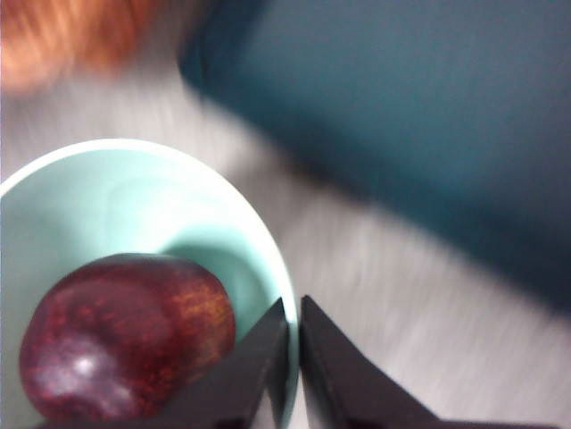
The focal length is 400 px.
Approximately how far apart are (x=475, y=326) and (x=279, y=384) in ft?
0.353

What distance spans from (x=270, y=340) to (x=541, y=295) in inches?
4.91

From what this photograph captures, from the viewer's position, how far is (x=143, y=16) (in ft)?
0.747

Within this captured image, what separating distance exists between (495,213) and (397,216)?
0.040m

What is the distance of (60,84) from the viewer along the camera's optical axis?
0.788ft

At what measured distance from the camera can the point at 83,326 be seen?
0.388 feet

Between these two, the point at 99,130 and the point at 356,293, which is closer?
the point at 356,293

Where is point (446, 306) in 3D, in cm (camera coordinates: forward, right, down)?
(17.2, 6.6, 4.0)

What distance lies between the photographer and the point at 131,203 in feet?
0.526

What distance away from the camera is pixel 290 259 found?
0.629 feet

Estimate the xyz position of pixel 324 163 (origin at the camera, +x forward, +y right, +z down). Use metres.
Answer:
(0.190, 0.015, -0.024)

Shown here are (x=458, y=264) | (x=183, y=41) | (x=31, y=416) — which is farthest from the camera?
(x=183, y=41)

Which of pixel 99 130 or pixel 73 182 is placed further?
pixel 99 130

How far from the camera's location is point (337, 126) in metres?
0.192

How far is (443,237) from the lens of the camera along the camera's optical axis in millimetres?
173

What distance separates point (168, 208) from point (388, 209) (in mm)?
96

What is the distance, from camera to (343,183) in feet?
0.620
